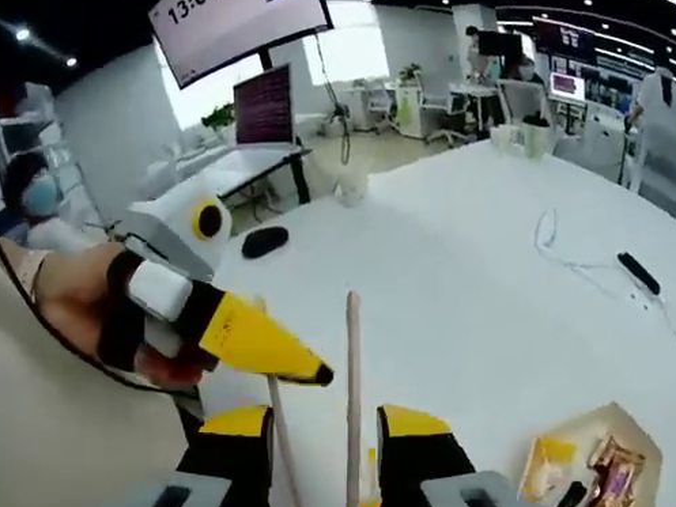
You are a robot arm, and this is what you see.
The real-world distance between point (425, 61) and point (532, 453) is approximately 5.81 m.
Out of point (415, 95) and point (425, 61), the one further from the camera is point (425, 61).
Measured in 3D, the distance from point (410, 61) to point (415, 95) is 1.85 m.
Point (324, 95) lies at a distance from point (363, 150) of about 1.46 m.
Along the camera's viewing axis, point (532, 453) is 0.17 m out.
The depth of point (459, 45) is 4.30 m.
